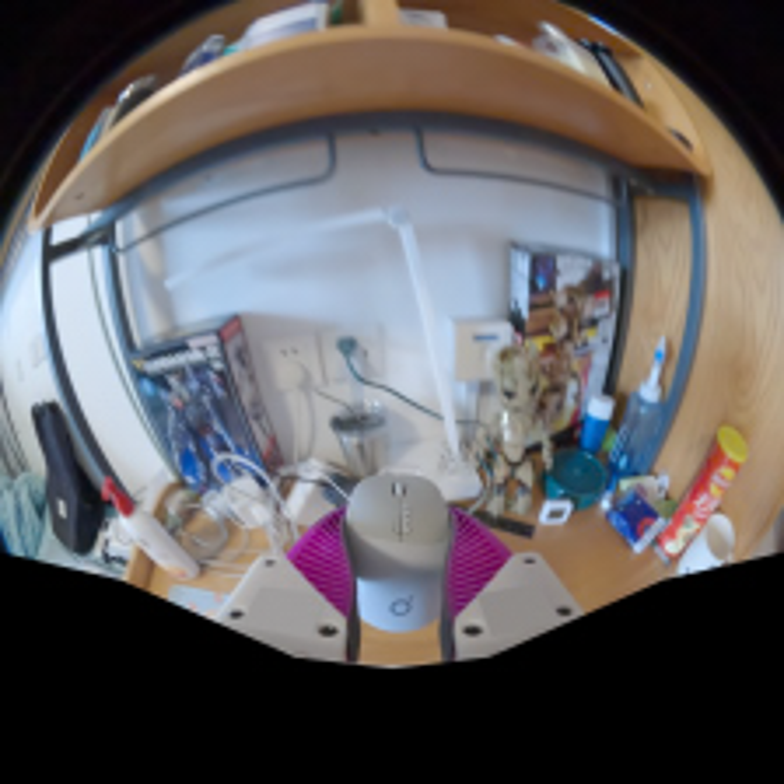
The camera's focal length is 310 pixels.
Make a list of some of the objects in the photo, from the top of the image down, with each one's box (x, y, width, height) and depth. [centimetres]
- model kit box: [511, 245, 109, 189]; 38.2 cm
- model kit box: [130, 315, 154, 179]; 38.0 cm
- white spray bottle: [609, 336, 56, 154]; 36.0 cm
- gold robot figurine: [486, 343, 67, 171]; 41.6 cm
- teal round container: [542, 448, 64, 63]; 42.1 cm

